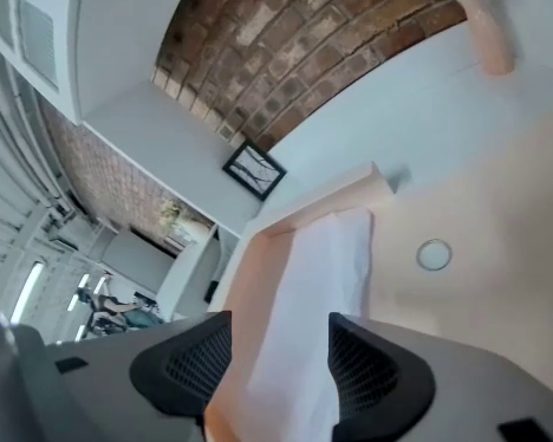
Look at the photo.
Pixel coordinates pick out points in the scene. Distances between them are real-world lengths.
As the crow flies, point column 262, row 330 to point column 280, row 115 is 52.9 centimetres.
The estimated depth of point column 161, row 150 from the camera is 38.3 centimetres.
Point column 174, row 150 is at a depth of 40.6 centimetres.
